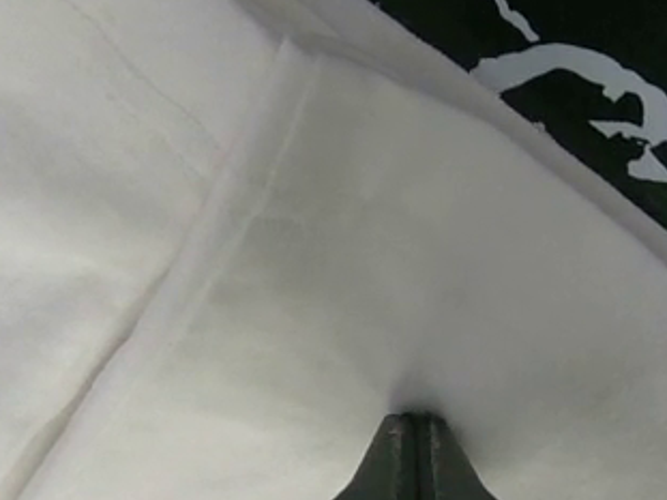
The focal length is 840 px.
What is the Euclidean distance between the point at (170, 320) and the point at (442, 265)? Report lengths in mm. Roughly is fine.
approx. 49 millimetres
does the point at (37, 86) exceed 100 millimetres in distance from the camera
yes
Which is nearer in depth, the point at (410, 391) or the point at (633, 65)?
the point at (633, 65)
Hey, which is nearer the camera, the point at (170, 320) or the point at (494, 269)?
the point at (494, 269)
